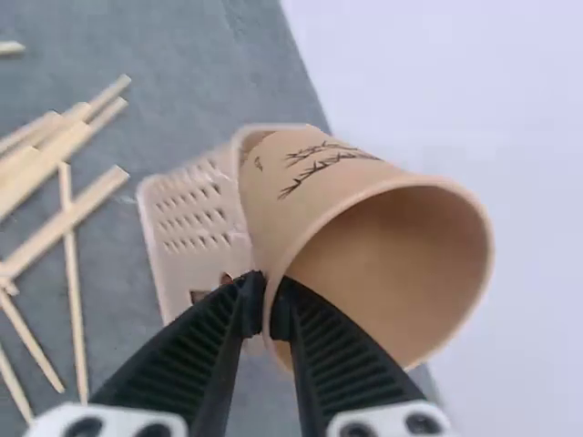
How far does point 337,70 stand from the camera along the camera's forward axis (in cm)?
46.4

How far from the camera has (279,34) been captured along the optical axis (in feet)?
1.579

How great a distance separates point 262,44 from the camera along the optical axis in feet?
1.520

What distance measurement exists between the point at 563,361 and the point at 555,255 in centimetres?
13.6

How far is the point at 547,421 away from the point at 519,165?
0.331 metres

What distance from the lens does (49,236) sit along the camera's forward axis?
0.301 m

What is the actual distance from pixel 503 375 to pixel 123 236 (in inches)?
18.58

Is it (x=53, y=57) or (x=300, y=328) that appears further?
(x=53, y=57)

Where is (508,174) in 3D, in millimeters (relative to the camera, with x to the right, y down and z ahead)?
(199, -43, 396)

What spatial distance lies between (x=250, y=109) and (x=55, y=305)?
260 millimetres

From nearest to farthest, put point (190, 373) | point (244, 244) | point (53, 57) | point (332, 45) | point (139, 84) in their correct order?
point (190, 373), point (244, 244), point (53, 57), point (139, 84), point (332, 45)

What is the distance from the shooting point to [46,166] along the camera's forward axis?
0.308 metres

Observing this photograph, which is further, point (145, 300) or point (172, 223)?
point (145, 300)

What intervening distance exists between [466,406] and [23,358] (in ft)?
1.801

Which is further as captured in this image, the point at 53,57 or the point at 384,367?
the point at 53,57

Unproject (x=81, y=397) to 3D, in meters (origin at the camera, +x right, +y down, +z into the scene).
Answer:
(-0.163, 0.133, 0.306)

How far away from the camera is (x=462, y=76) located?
15.01 inches

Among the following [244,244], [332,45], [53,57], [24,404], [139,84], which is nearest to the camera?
[244,244]

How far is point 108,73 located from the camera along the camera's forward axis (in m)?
0.347

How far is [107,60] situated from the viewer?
0.348m

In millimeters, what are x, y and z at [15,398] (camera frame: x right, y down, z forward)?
(-194, 122, 277)

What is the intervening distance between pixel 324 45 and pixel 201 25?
5.30 inches

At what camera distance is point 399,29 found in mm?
398
